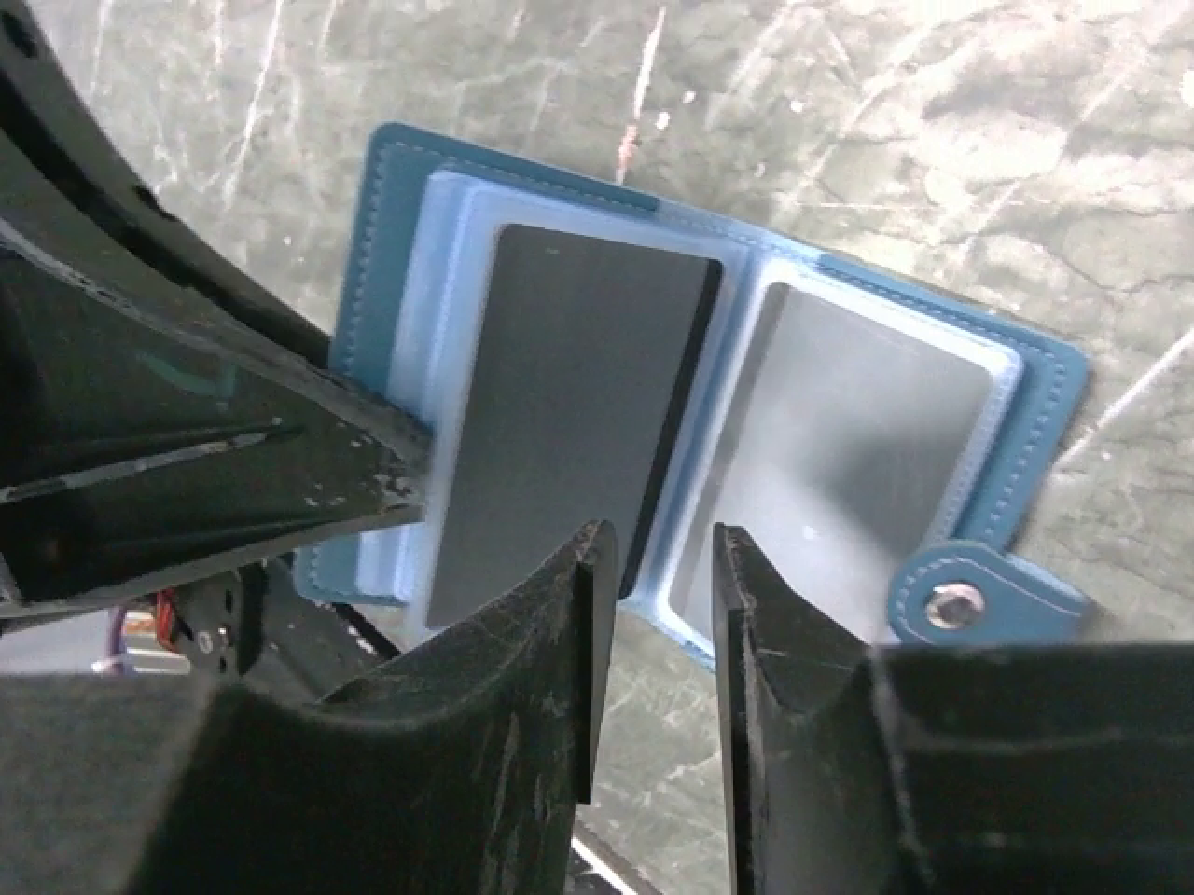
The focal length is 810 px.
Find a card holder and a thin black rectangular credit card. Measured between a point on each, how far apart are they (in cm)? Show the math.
Card holder: pixel (665, 373), depth: about 18.3 cm
Thin black rectangular credit card: pixel (599, 306), depth: about 16.6 cm
Difference in the image plane: about 1.8 cm
Depth difference = 18.3 - 16.6 = 1.7 cm
Straight-line distance = sqrt(difference in the image plane^2 + depth difference^2) = sqrt(1.8^2 + 1.7^2) = 2.5 cm
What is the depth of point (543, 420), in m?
0.170
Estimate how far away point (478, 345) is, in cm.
15.5
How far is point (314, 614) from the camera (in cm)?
31.6
